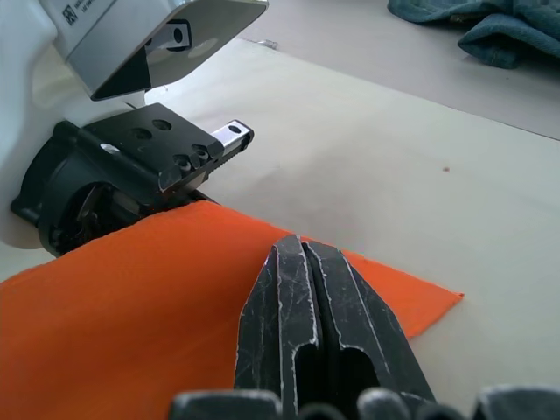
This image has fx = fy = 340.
In camera coordinates, the surface at (275, 236) has a depth of 11.5 cm.
The surface at (455, 291) is at a depth of 12.7 cm.
Straight-line distance, the surface at (275, 236) to the surface at (528, 28): 24.9 cm.
In camera coordinates, the surface at (82, 79) has a depth of 9.4 cm.
The surface at (98, 43) lies at roughly 8.5 cm from the camera.
The vector from the surface at (455, 291) to the surface at (98, 43) has a length of 14.0 cm.
The surface at (528, 28) lies at roughly 23.3 cm from the camera.
